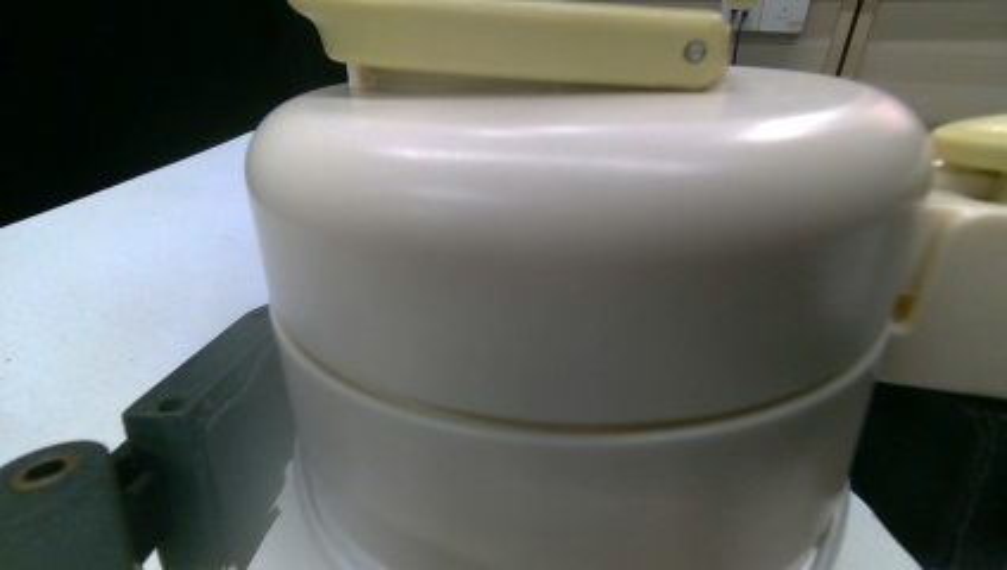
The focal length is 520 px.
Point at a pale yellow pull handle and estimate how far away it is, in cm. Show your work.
Pixel: (561, 41)
Endpoints: (322, 32), (728, 50)
Size in pixels = sqrt((728 - 322)^2 + (50 - 32)^2) = 406 px
True size ≈ 4.4 cm
Depth = focal length * true size / size in pixels = 520 * 4.4 / 406 = 5.6 cm
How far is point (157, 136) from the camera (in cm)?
74.1
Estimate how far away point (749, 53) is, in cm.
115.4
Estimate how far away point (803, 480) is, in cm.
6.2
